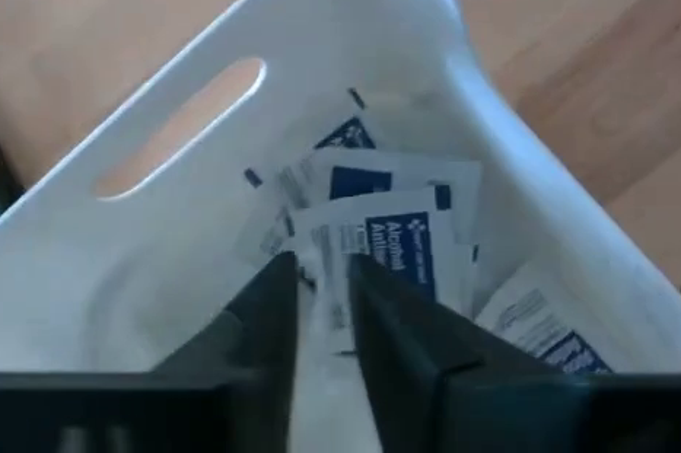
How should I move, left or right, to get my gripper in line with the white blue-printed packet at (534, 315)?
right
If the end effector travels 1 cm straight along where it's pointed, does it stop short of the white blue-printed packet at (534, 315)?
yes
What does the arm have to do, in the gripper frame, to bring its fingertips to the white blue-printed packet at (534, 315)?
right: 6.4 cm; down: 2.6 cm; forward: 2.4 cm
